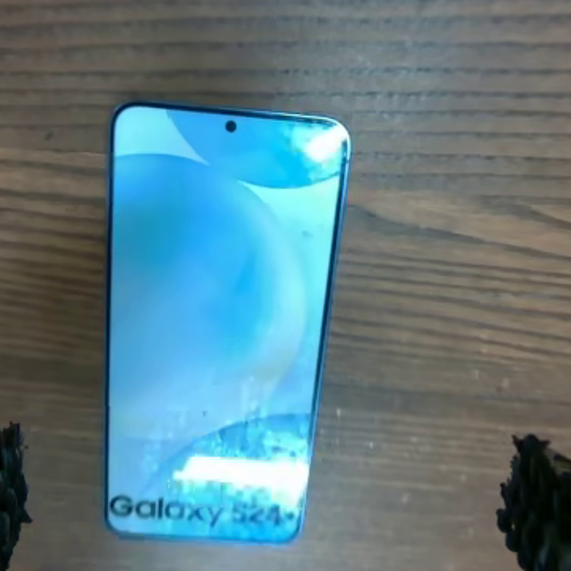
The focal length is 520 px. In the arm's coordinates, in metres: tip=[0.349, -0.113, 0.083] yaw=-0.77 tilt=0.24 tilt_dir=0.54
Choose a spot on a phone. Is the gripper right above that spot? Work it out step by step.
Phone: at (224, 302)
Where the gripper would land: (254, 330)
Error right in the picture ≈ -0.010 m
Error up in the picture ≈ 0.010 m
Picture right, in the arm's axes = (cos(yaw), sin(yaw)) = (cos(-0.77), sin(-0.77)) = (0.718, -0.696)
Picture up, in the arm's axes = (-sin(yaw), cos(yaw)) = (0.696, 0.718)
Move = error right · picture right + error up · picture up = -0.010 · (0.718, -0.696) + 0.010 · (0.696, 0.718) = (0.000, 0.014) m
Target = tip + move = (0.349, -0.113) + (0.000, 0.014) = (0.349, -0.099) m
Distance to move = √(0.000² + 0.014²) = 0.014 m
Lined up (within 0.02 m)? 0.014 < 0.02, so yes
